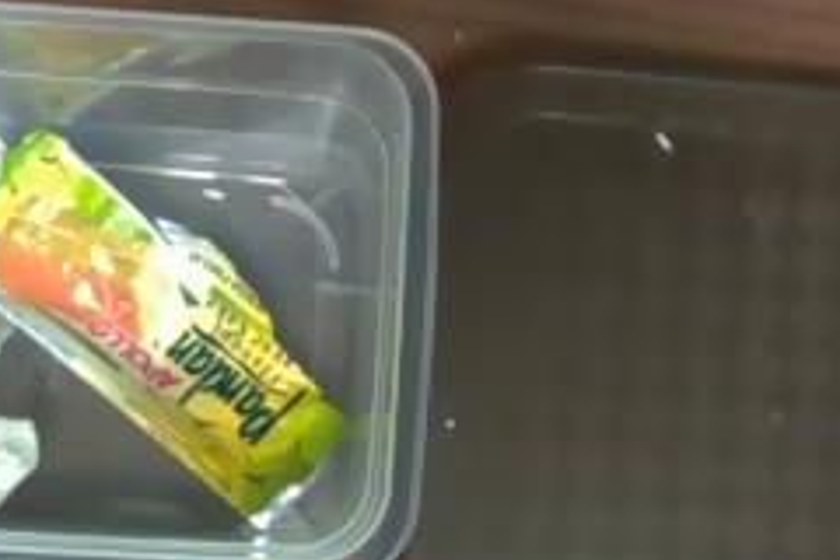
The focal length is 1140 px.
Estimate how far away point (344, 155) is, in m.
0.355
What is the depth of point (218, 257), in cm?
35.3
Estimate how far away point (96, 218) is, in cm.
34.3
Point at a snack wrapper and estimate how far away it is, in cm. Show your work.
Location: (120, 288)
Edge pixels: (95, 386), (209, 244)
Apparent size = sqrt((209 - 95)**2 + (386 - 244)**2) = 182 px
Physical size ~ 5.6 cm
Distance = focal length * physical size / apparent size = 1140 * 5.6 / 182 = 35.1 cm
